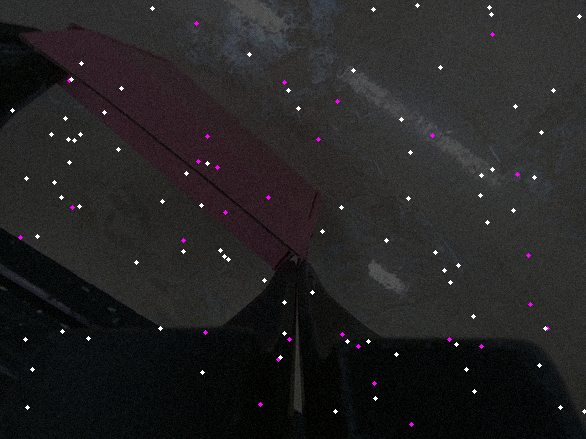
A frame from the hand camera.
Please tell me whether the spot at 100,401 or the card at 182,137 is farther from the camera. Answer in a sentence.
The card at 182,137 lies farther out.
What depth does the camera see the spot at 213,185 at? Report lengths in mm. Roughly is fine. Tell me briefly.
Estimated at 129mm.
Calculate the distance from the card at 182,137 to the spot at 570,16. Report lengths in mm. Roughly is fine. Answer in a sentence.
I get 212mm.
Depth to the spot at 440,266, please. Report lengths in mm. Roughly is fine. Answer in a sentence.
It's roughly 233mm from the lens.
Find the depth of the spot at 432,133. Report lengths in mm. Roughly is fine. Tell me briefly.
Maybe 212mm.
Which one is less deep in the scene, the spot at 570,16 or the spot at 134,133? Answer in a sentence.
It's the spot at 134,133.
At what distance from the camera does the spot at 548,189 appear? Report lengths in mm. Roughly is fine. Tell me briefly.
About 214mm.
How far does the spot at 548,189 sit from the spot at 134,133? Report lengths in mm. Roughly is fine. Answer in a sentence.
It's about 227mm.
